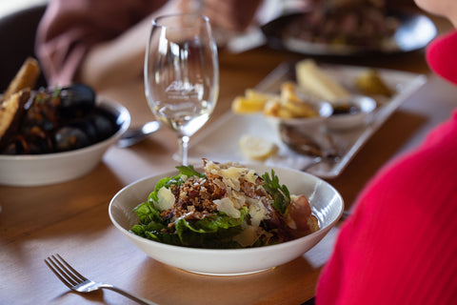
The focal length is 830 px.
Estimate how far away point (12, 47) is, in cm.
153.7
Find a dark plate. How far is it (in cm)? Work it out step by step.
Pixel: (395, 44)
Edge pixels: (268, 40), (435, 34)
Apparent span = √((435 - 268)² + (40 - 34)²) = 167 px
Real span ≈ 30.3 cm
Distance from the camera = focal length × real span / apparent span = 830 × 30.3 / 167 = 150.6 cm
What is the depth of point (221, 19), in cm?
165.8
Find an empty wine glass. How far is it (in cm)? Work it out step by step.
Pixel: (182, 74)
Edge pixels: (180, 15), (184, 164)
Apparent span = √((184 - 180)² + (164 - 15)²) = 149 px
Real span ≈ 16.1 cm
Distance from the camera = focal length × real span / apparent span = 830 × 16.1 / 149 = 89.7 cm
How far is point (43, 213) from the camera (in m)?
0.892
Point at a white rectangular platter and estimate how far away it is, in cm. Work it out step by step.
Pixel: (259, 128)
Edge pixels: (188, 152), (425, 82)
Apparent span = √((425 - 188)² + (152 - 82)²) = 247 px
Real span ≈ 32.9 cm
Distance from the camera = focal length × real span / apparent span = 830 × 32.9 / 247 = 110.6 cm
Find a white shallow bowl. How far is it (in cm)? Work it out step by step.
Pixel: (230, 256)
Edge pixels: (124, 233), (337, 220)
Apparent span = √((337 - 124)² + (233 - 220)²) = 213 px
Real span ≈ 19.2 cm
Distance from the camera = focal length × real span / apparent span = 830 × 19.2 / 213 = 74.8 cm
